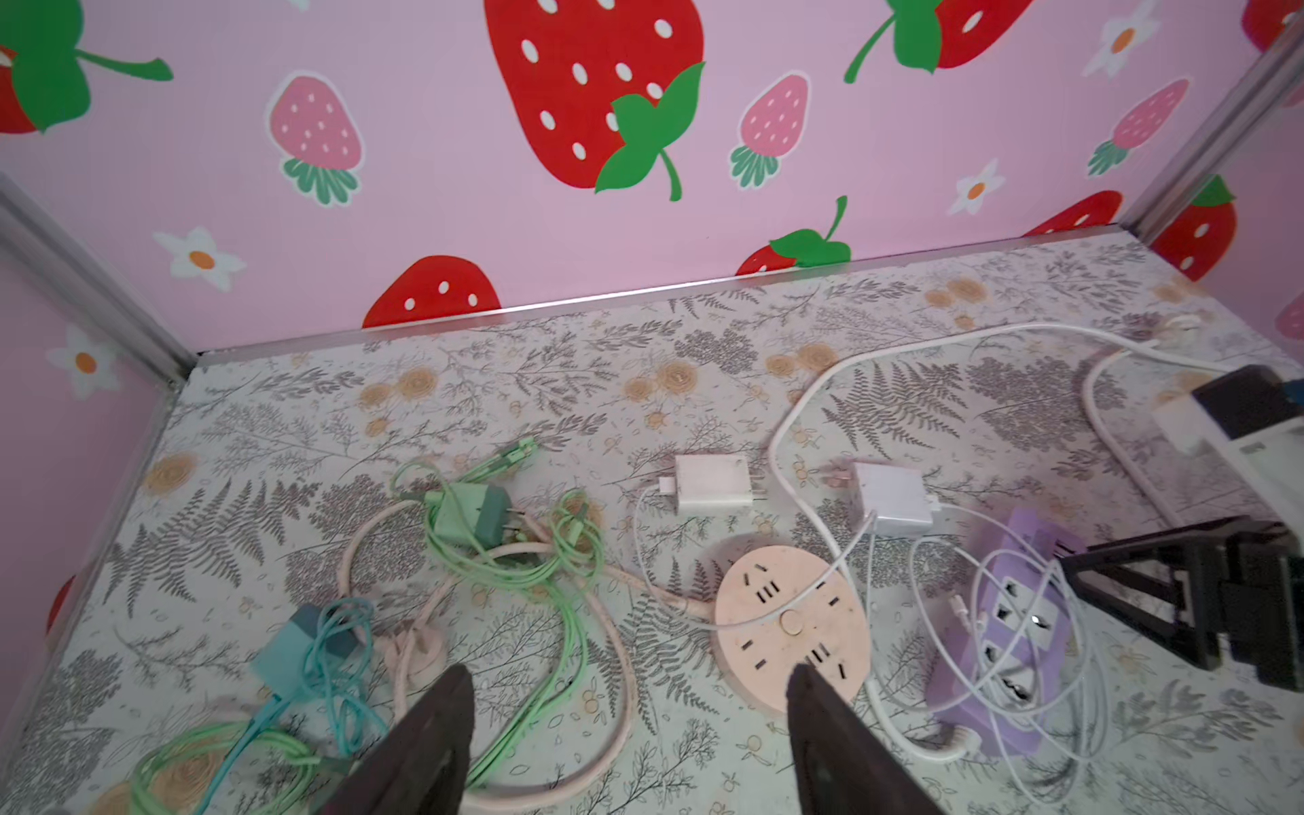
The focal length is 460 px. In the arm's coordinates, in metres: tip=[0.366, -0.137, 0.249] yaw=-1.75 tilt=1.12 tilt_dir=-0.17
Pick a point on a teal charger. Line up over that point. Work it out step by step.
Teal charger: pixel (303, 646)
Spot straight below the gripper: (640, 761)
Offset right in the image ~ -0.222 m
Offset up in the image ~ 0.061 m
Image right, in the arm's axes = (cos(yaw), sin(yaw)) = (cos(-1.75), sin(-1.75)) = (-0.178, -0.984)
Image up, in the arm's axes = (-sin(yaw), cos(yaw)) = (0.984, -0.178)
Move = offset right * image right + offset up * image up = -0.222 * (-0.178, -0.984) + 0.061 * (0.984, -0.178) = (0.100, 0.208) m
Goal = tip + move = (0.366, -0.137) + (0.100, 0.208) = (0.466, 0.071) m
Distance to move = sqrt(0.100**2 + 0.208**2) = 0.231 m
Lined up before the move (within 0.02 m)? 0.231 >= 0.02, so no
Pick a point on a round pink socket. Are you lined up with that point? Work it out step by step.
Round pink socket: pixel (790, 620)
Spot straight below the gripper: (640, 761)
Offset right in the image ~ 0.100 m
Offset up in the image ~ 0.069 m
Image right, in the arm's axes = (cos(yaw), sin(yaw)) = (cos(-1.75), sin(-1.75)) = (-0.178, -0.984)
Image up, in the arm's axes = (-sin(yaw), cos(yaw)) = (0.984, -0.178)
Move = offset right * image right + offset up * image up = 0.100 * (-0.178, -0.984) + 0.069 * (0.984, -0.178) = (0.050, -0.111) m
Goal = tip + move = (0.366, -0.137) + (0.050, -0.111) = (0.416, -0.248) m
Distance to move = sqrt(0.050**2 + (-0.111)**2) = 0.122 m
Lined up (within 0.02 m)? 0.122 >= 0.02, so no
